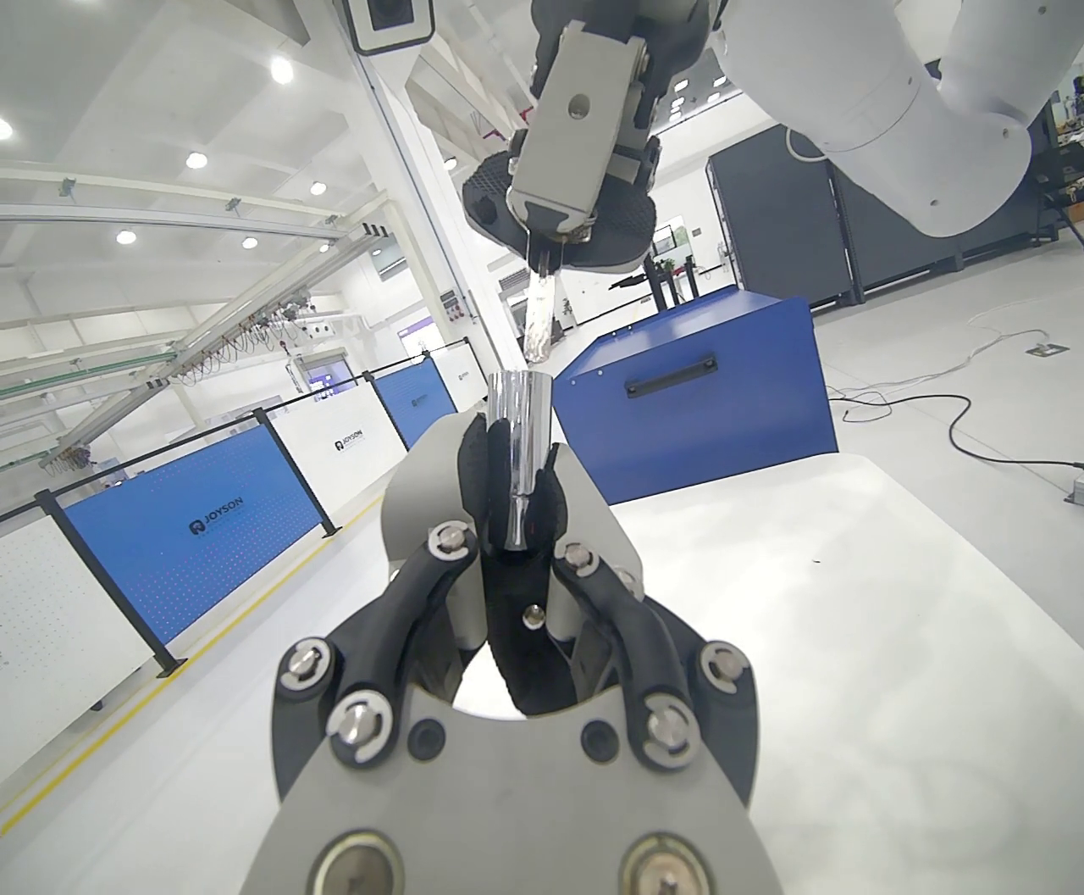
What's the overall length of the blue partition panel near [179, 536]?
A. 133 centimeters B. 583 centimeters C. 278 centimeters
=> A. 133 centimeters
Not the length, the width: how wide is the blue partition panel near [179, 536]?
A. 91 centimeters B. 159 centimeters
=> A. 91 centimeters
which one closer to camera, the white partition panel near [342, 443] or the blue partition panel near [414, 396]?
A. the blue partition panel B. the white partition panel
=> B. the white partition panel
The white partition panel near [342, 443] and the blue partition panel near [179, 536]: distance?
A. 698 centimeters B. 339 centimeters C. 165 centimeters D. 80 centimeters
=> C. 165 centimeters
